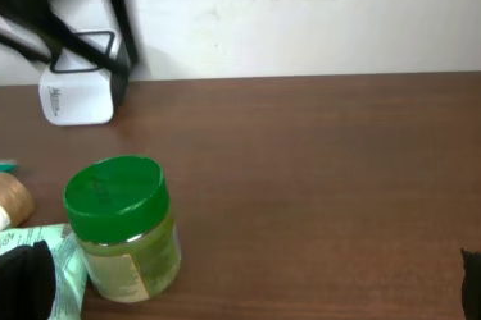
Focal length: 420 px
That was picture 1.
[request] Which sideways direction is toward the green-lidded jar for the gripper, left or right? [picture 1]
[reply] Left
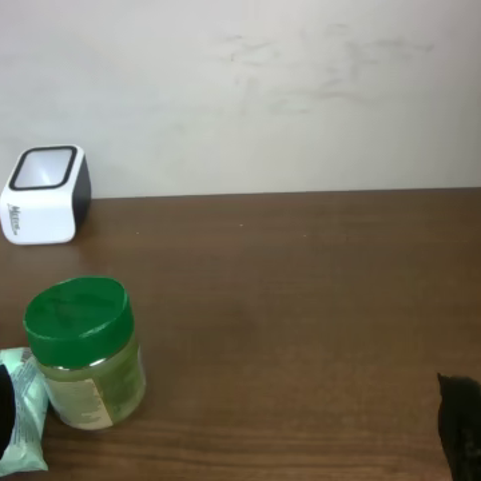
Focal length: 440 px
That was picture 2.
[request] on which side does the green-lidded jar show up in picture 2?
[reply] Left
